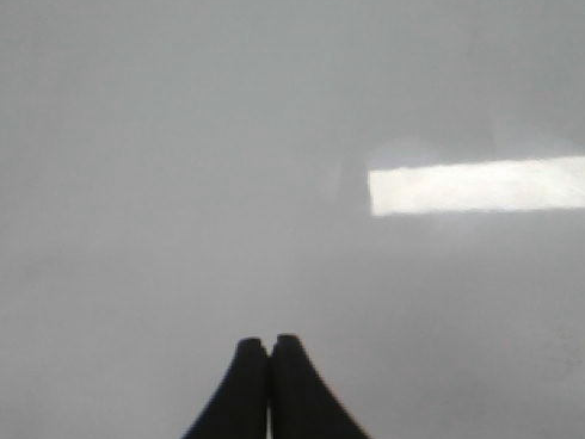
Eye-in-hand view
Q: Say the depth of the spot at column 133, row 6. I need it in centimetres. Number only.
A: 38.3
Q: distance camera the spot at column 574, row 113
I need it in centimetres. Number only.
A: 28.1
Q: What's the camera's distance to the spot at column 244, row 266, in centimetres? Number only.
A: 30.2
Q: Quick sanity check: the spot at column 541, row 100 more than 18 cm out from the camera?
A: yes
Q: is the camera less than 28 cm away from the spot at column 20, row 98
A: no
